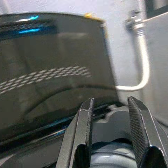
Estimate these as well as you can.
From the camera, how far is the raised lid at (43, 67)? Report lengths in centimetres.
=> 37.5 centimetres
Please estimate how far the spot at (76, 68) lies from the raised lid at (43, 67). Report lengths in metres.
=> 0.090 metres
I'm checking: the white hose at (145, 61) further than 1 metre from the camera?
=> Nope
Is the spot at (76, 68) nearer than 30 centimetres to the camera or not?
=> Nope
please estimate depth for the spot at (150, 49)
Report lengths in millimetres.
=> 713 millimetres
